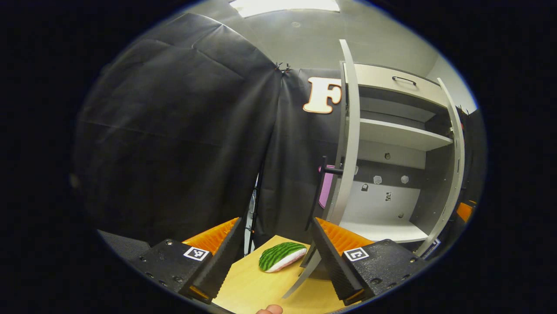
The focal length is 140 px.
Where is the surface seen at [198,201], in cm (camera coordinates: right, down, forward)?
(-29.7, 18.0, 43.5)

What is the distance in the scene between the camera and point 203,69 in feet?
1.13

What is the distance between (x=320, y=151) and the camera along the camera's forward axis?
0.76 meters

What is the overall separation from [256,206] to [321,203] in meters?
0.41

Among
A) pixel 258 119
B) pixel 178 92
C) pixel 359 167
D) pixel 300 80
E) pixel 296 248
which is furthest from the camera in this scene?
pixel 300 80

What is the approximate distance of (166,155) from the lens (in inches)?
12.44

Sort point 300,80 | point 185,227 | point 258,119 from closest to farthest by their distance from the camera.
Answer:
point 185,227 < point 258,119 < point 300,80

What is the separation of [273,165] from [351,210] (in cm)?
52.4

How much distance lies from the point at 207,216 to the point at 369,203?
0.74 meters

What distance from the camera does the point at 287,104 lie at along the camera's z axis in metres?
0.86

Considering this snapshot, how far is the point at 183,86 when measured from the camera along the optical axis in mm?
306

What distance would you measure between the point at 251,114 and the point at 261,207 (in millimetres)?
623

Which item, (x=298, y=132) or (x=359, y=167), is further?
(x=298, y=132)

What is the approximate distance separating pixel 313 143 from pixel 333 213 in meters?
0.66

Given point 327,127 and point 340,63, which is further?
point 327,127

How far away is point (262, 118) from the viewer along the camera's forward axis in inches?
29.89

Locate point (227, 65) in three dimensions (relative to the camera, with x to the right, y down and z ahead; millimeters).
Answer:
(-214, -441, 431)

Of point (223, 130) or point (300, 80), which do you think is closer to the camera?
point (223, 130)

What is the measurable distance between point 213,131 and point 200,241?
464 mm

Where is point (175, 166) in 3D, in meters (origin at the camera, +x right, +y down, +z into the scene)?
(-0.323, 0.029, 0.351)

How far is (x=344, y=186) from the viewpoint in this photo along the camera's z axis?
6.08 inches

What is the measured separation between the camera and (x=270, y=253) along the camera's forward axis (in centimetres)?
49.8

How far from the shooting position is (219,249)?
76 mm
